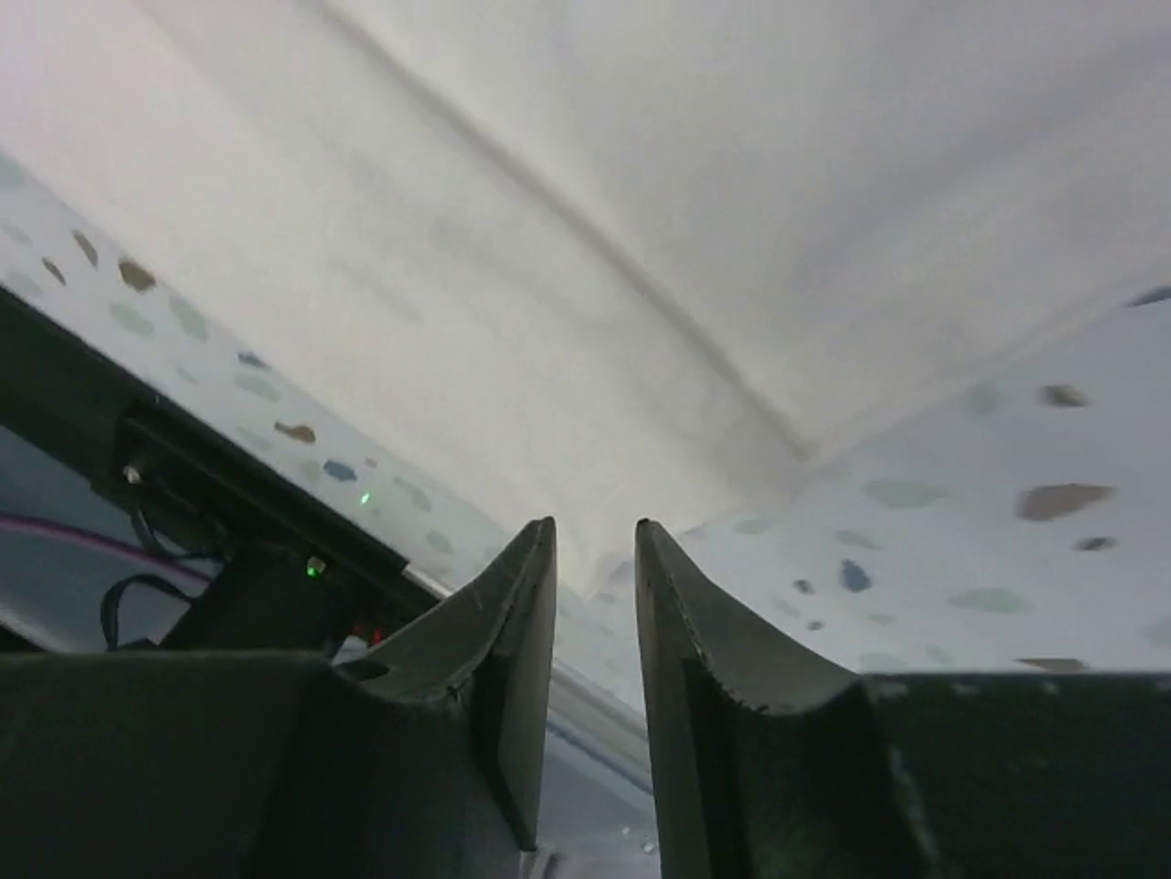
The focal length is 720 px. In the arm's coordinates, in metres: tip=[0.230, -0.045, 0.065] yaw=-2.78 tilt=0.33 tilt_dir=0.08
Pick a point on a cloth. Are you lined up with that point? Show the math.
Cloth: pixel (732, 220)
Going straight down, the gripper lands at: (665, 367)
Error right in the image: about 0.013 m
Error up in the image: about 0.044 m
Image right, in the arm's axes = (cos(yaw), sin(yaw)) = (cos(-2.78), sin(-2.78)) = (-0.935, -0.354)
Image up, in the arm's axes = (-sin(yaw), cos(yaw)) = (0.354, -0.935)
Move = error right * image right + error up * image up = 0.013 * (-0.935, -0.354) + 0.044 * (0.354, -0.935) = (0.003, -0.046) m
New position = tip + move = (0.230, -0.045) + (0.003, -0.046) = (0.233, -0.091) m
Length of the move = sqrt(0.003^2 + (-0.046)^2) = 0.046 m
Lined up (within 0.02 m)? 0.046 >= 0.02, so no
